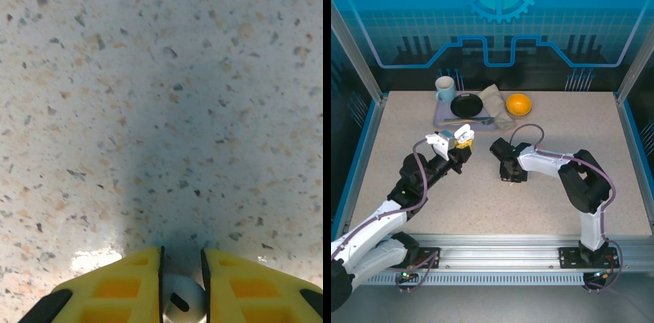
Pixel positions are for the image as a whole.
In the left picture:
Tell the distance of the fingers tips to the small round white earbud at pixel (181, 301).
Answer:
Approximately 1.3 centimetres.
